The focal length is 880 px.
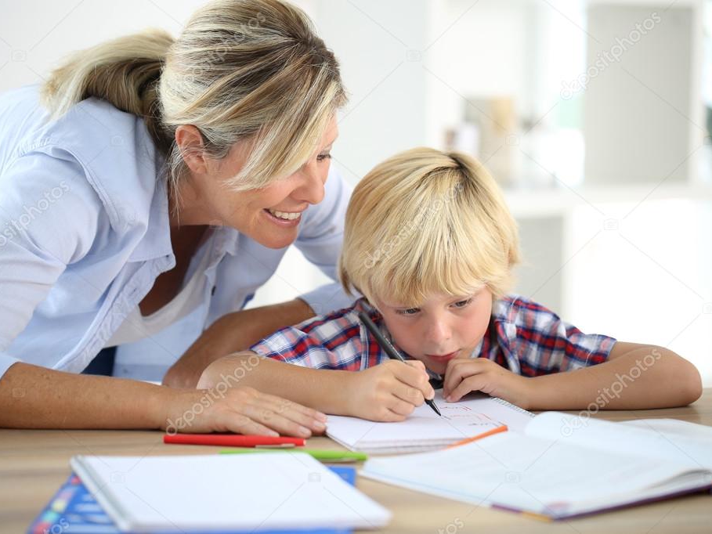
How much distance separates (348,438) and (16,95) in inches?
38.7

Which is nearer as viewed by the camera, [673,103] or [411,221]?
[411,221]

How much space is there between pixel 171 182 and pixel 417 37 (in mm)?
1531

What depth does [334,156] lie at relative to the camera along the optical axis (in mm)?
2920

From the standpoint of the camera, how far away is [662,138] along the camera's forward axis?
10.9 ft

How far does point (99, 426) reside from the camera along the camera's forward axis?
1.06 m

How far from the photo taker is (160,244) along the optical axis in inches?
57.3

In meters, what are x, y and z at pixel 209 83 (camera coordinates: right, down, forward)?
(-0.22, -0.28, 1.35)

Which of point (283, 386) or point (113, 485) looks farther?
point (283, 386)

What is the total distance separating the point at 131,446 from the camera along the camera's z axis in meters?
0.97

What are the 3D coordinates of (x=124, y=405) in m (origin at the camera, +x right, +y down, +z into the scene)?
(-0.28, 0.17, 1.06)

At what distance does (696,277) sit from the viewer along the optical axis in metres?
3.55

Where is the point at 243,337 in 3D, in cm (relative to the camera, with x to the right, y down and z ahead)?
(-20, 13, 158)

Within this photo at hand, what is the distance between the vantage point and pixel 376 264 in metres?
1.34

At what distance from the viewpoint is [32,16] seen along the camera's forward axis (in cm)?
257

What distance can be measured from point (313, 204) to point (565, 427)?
0.71m

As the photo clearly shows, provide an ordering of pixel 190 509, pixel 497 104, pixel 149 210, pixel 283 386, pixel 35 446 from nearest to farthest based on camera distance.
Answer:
pixel 190 509
pixel 35 446
pixel 283 386
pixel 149 210
pixel 497 104

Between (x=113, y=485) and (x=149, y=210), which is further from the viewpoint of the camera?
(x=149, y=210)

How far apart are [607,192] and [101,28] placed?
5.88 feet

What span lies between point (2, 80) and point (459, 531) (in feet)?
7.39

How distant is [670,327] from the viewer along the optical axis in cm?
355

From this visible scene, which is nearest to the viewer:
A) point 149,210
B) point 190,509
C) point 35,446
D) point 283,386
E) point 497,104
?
point 190,509

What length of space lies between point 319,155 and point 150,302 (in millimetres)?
501
